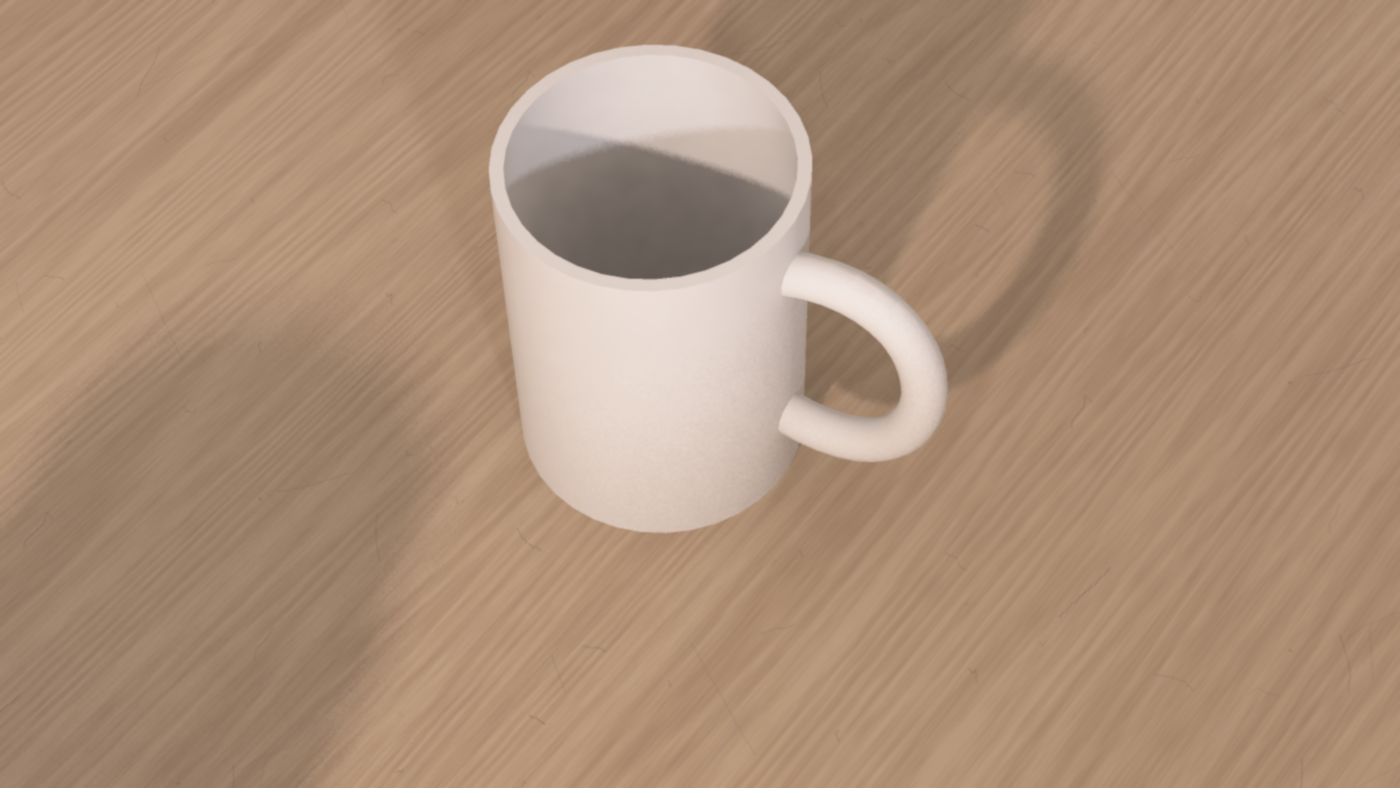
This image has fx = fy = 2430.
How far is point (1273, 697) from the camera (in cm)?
53.4
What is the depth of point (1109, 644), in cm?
54.2
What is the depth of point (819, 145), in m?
0.63
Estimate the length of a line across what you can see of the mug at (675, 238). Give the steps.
True size ≈ 11.0 cm
Edges: (608, 50), (766, 492)
Apparent size = sqrt((766 - 608)^2 + (492 - 50)^2) = 469 px
